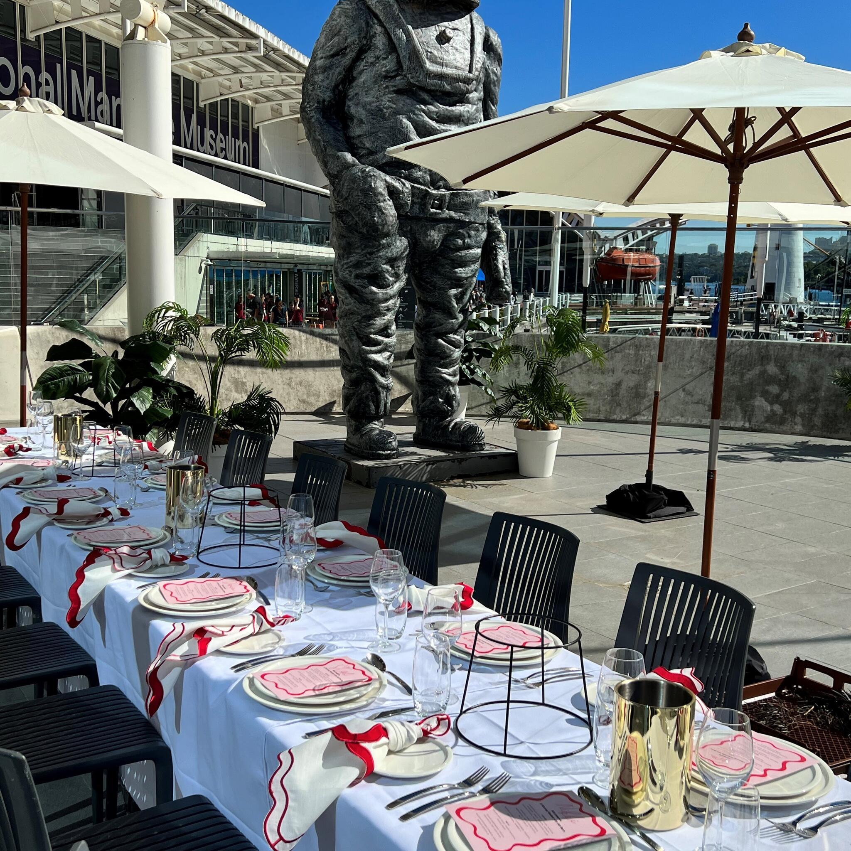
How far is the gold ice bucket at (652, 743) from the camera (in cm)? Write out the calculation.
Opposite edges: (656, 677), (646, 829)
True span ≈ 31.2 cm
Span in pixels = √((656 - 646)² + (829 - 677)²) = 152 px
Focal length ≈ 910 px
Depth = focal length · true span / span in pixels = 910 · 31.2 / 152 = 186.8 cm
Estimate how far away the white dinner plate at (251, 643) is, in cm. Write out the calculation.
Opposite edges: (224, 652), (280, 631)
True span ≈ 17.6 cm
Span in pixels = √((280 - 224)² + (652 - 631)²) = 60 px
Depth = focal length · true span / span in pixels = 910 · 17.6 / 60 = 266.9 cm
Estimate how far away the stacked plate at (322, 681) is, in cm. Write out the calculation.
Opposite edges: (243, 685), (385, 685)
True span ≈ 37.5 cm
Span in pixels = 385 - 243 = 142 px
Depth = focal length · true span / span in pixels = 910 · 37.5 / 142 = 240.3 cm
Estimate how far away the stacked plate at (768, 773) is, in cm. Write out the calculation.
Opposite edges: (692, 760), (833, 785)
True span ≈ 31.9 cm
Span in pixels = √((833 - 692)² + (785 - 760)²) = 143 px
Depth = focal length · true span / span in pixels = 910 · 31.9 / 143 = 203.0 cm
